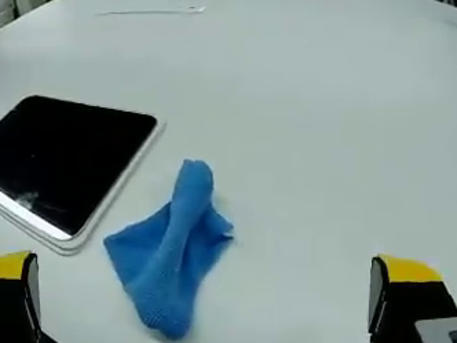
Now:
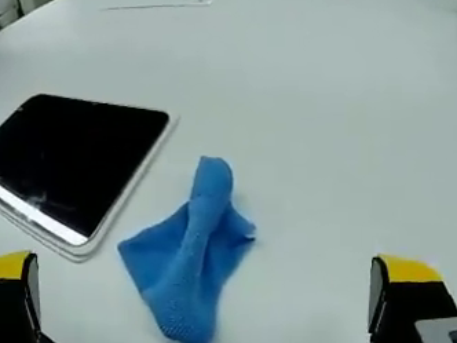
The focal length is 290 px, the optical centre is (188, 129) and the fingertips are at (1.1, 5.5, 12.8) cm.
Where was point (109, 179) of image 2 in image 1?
[97, 179]
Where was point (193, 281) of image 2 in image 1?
[172, 276]
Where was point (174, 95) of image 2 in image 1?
[162, 100]
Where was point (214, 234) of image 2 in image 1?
[193, 232]
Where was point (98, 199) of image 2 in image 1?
[87, 197]
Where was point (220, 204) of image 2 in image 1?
[201, 204]
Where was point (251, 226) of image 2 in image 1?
[229, 225]
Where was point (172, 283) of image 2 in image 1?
[152, 276]
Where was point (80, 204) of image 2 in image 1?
[70, 206]
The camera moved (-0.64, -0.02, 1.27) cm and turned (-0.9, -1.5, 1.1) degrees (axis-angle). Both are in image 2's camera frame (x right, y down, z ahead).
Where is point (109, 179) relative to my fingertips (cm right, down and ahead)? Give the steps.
Same point in image 1: (97, 179)
Lens distortion: small
Corrected for the turn = (97, 179) rotated by (0.9, 1.5, -1.1) degrees = (106, 176)
Shift in x = 106 - 109 = -3 px, too small to triangulate
Depth by eye ≈ 23.0 cm
Right of the camera ≈ -6.5 cm
Down from the camera ≈ 4.1 cm
Offset = (right, down, depth) - fingertips = (-6.5, 4.1, 23.0) - (1.1, 5.5, 12.8) = (-7.6, -1.4, 10.2) cm
If I closed now, would that point be between the fingertips? no
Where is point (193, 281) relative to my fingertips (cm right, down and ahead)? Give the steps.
Same point in image 1: (172, 276)
Lens distortion: too large to triangulate
Depth by eye ≈ 14.0 cm
Right of the camera ≈ 0.3 cm
Down from the camera ≈ 8.1 cm
Offset = (right, down, depth) - fingertips = (0.3, 8.1, 14.0) - (1.1, 5.5, 12.8) = (-0.8, 2.6, 1.2) cm
If I closed now, would that point be between the fingertips? no
